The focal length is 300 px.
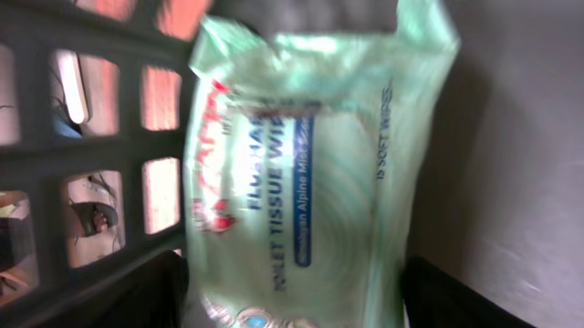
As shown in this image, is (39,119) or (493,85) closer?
(39,119)

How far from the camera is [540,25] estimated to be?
0.261ft

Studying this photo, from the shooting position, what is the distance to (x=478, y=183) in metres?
0.09

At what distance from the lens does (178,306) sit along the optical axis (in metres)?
0.09

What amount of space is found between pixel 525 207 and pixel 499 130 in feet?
0.08

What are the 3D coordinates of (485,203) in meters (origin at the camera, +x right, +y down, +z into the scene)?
(0.060, 0.012, 0.091)

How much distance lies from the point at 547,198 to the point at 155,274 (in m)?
0.11

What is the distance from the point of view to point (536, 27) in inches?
3.14

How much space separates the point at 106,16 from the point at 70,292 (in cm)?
7.0

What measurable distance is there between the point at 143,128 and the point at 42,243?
0.04 metres

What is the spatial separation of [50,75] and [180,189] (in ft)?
0.17

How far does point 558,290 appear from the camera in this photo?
0.293 feet

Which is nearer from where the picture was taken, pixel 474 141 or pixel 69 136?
pixel 69 136

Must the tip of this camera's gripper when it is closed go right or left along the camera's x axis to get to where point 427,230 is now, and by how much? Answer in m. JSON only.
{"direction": "right", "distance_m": 0.046}

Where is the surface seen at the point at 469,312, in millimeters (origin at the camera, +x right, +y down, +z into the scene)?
(38, 32, 64)

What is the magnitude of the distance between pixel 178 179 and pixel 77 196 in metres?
0.03

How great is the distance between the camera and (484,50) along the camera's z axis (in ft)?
0.28

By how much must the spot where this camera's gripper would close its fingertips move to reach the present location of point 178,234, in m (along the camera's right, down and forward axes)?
(-0.041, -0.008, 0.012)

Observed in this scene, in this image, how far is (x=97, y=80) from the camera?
71mm

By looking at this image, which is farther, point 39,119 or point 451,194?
point 451,194

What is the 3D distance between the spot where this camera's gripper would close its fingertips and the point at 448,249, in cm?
5.3

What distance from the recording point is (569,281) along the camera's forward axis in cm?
8.8

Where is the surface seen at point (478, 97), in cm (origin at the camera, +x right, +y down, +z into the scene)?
(5.4, -2.0, 8.6)

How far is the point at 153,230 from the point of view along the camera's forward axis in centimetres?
9.7
